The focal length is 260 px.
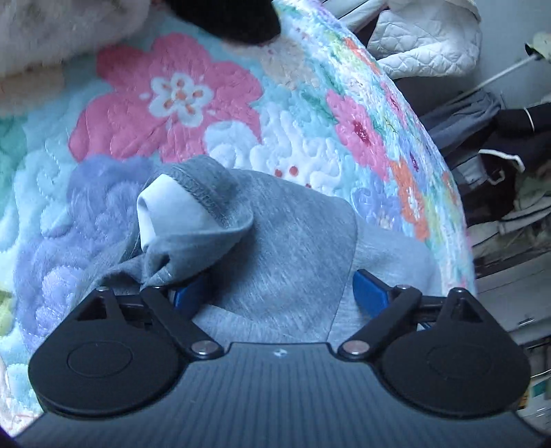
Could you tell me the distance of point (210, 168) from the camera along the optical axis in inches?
4.73

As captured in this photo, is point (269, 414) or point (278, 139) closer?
point (269, 414)

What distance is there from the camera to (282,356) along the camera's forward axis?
58mm

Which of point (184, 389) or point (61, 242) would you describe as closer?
point (184, 389)

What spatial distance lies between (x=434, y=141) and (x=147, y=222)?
134.3 centimetres

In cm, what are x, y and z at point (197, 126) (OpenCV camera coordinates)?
(-6.1, -6.5, 17.8)

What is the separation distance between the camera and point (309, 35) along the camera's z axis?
0.408 metres

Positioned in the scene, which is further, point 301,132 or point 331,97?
point 331,97

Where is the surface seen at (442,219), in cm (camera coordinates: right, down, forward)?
(42.4, 1.3, 56.9)

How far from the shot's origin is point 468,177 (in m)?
1.267

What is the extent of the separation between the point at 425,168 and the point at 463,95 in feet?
2.782

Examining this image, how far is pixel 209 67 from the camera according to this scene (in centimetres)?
20.3

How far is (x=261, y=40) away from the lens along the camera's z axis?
27.1cm

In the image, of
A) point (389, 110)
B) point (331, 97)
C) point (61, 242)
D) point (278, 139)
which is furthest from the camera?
point (389, 110)

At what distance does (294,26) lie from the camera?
0.375m

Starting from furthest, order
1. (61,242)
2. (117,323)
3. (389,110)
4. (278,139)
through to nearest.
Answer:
(389,110), (278,139), (61,242), (117,323)

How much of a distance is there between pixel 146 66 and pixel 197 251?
163 millimetres

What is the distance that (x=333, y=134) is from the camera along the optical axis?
296 mm

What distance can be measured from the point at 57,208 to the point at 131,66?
0.122 meters

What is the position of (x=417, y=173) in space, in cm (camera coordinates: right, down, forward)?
(30.6, -9.0, 50.8)

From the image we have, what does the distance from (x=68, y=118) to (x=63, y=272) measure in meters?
0.094

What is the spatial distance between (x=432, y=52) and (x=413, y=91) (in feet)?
1.049

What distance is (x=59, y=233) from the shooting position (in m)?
0.098
